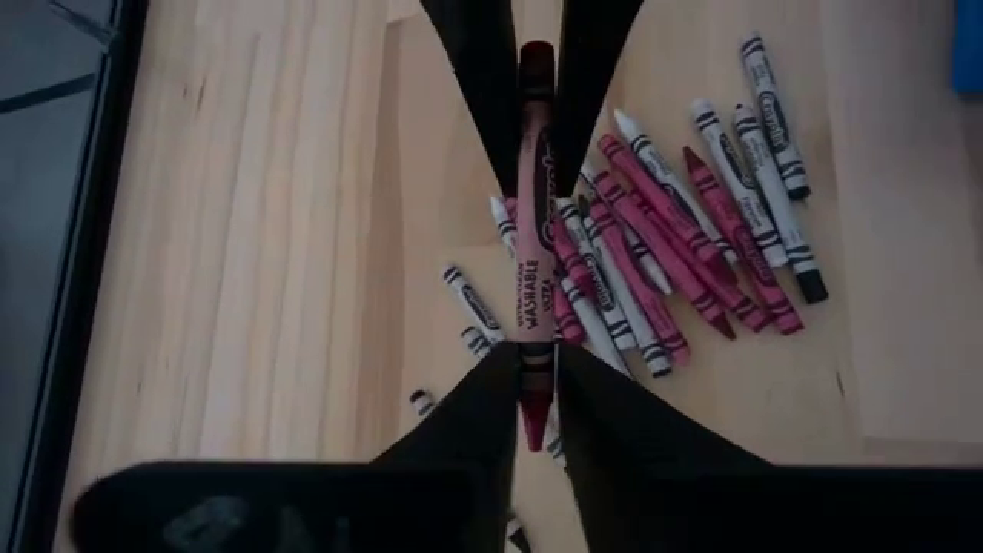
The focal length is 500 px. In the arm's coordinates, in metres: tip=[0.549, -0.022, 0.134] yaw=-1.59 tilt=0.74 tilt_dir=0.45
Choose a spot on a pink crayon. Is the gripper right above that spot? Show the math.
Pink crayon: at (718, 200)
Spot straight below the gripper: (628, 398)
Error right in the image: about 0.046 m
Error up in the image: about 0.080 m
Image right, in the arm's axes = (cos(yaw), sin(yaw)) = (cos(-1.59), sin(-1.59)) = (-0.019, -1.000)
Image up, in the arm's axes = (-sin(yaw), cos(yaw)) = (1.000, -0.019)
Move = error right * image right + error up * image up = 0.046 * (-0.019, -1.000) + 0.080 * (1.000, -0.019) = (0.079, -0.048) m
Target = tip + move = (0.549, -0.022) + (0.079, -0.048) = (0.628, -0.070) m
Distance to move = sqrt(0.079^2 + (-0.048)^2) = 0.092 m
Lined up (within 0.02 m)? 0.092 >= 0.02, so no
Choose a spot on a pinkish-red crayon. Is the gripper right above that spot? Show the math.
Pinkish-red crayon: at (650, 301)
Spot straight below the gripper: (628, 398)
Error right in the image: about 0.014 m
Error up in the image: about 0.040 m
Image right, in the arm's axes = (cos(yaw), sin(yaw)) = (cos(-1.59), sin(-1.59)) = (-0.019, -1.000)
Image up, in the arm's axes = (-sin(yaw), cos(yaw)) = (1.000, -0.019)
Move = error right * image right + error up * image up = 0.014 * (-0.019, -1.000) + 0.040 * (1.000, -0.019) = (0.040, -0.015) m
Target = tip + move = (0.549, -0.022) + (0.040, -0.015) = (0.589, -0.037) m
Distance to move = sqrt(0.040^2 + (-0.015)^2) = 0.043 m
Lined up (within 0.02 m)? 0.043 >= 0.02, so no
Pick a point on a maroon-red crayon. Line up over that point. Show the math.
Maroon-red crayon: at (756, 320)
Spot straight below the gripper: (628, 398)
Error right in the image: about 0.053 m
Error up in the image: about 0.029 m
Image right, in the arm's axes = (cos(yaw), sin(yaw)) = (cos(-1.59), sin(-1.59)) = (-0.019, -1.000)
Image up, in the arm's axes = (-sin(yaw), cos(yaw)) = (1.000, -0.019)
Move = error right * image right + error up * image up = 0.053 * (-0.019, -1.000) + 0.029 * (1.000, -0.019) = (0.028, -0.054) m
Target = tip + move = (0.549, -0.022) + (0.028, -0.054) = (0.577, -0.076) m
Distance to move = sqrt(0.028^2 + (-0.054)^2) = 0.061 m
Already lined up (within 0.02 m)? 0.061 >= 0.02, so no
